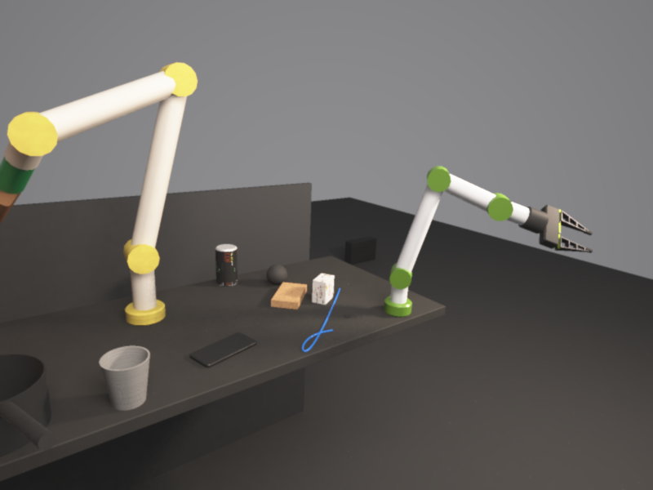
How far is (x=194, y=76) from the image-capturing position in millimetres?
1046

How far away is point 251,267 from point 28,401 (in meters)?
1.04

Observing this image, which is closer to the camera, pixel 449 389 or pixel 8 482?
pixel 8 482

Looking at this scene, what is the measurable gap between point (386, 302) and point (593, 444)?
1.43m

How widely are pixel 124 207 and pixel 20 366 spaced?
0.66 m

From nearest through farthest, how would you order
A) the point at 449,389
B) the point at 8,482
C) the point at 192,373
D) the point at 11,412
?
the point at 11,412 < the point at 192,373 < the point at 8,482 < the point at 449,389

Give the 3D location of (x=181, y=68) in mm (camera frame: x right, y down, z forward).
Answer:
(-331, -403, 1028)

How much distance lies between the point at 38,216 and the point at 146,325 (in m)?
0.46

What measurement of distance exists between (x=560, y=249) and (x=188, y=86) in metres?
0.98

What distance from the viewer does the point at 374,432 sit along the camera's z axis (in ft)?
6.57

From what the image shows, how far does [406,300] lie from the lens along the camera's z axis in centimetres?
127.3

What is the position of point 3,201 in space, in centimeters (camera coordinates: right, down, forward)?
(-62.0, -8.4, 86.5)

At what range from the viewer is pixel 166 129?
105.9 centimetres

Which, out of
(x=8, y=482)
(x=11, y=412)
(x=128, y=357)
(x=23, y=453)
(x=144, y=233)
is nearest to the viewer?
(x=11, y=412)

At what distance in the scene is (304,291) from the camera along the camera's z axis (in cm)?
136.1

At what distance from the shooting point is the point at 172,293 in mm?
1346

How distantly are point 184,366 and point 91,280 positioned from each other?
0.60 metres

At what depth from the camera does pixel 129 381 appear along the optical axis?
2.655ft

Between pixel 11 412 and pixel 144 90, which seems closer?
pixel 11 412

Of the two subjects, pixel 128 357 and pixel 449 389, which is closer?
pixel 128 357

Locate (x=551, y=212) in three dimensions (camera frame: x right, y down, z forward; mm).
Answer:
(571, -82, 1143)

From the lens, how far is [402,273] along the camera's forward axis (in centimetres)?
122.7

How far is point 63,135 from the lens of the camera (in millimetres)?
840
